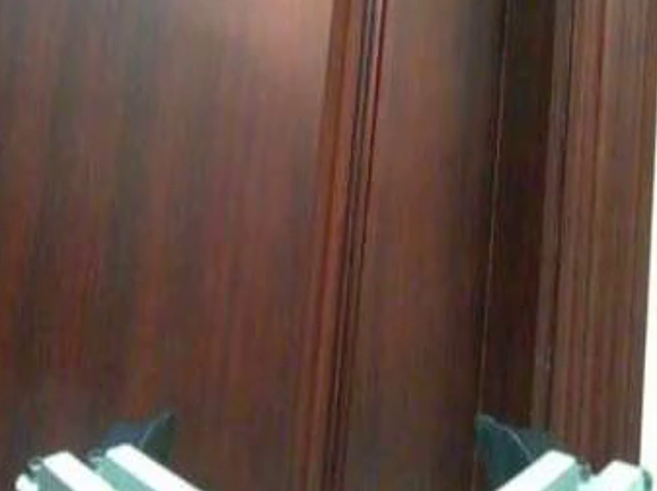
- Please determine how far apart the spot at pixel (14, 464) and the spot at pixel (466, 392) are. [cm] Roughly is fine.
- Roughly 38 centimetres
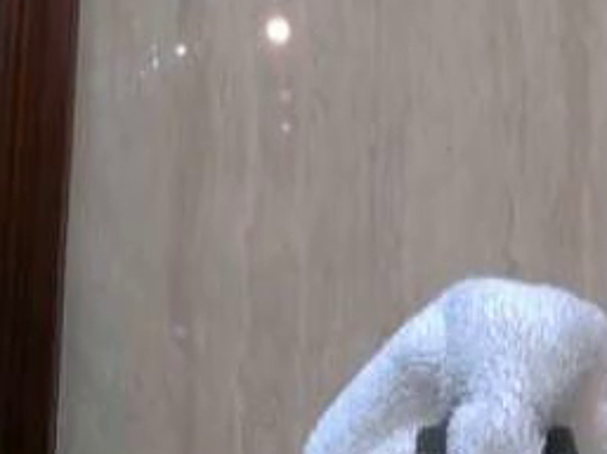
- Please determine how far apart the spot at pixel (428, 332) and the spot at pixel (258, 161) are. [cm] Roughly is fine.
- Roughly 43 centimetres
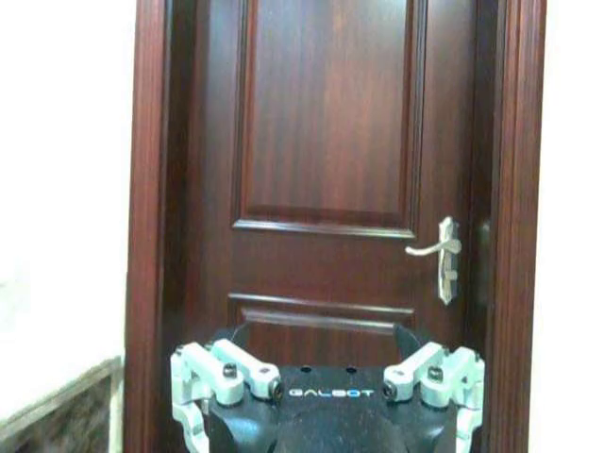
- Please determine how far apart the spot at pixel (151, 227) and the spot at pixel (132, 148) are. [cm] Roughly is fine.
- Roughly 13 centimetres
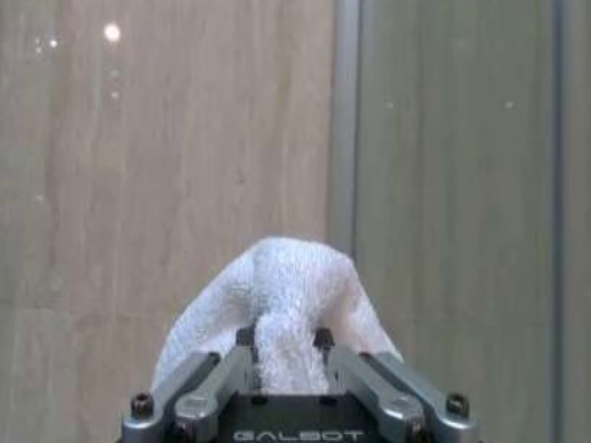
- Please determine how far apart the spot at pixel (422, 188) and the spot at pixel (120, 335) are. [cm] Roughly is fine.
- Roughly 43 centimetres
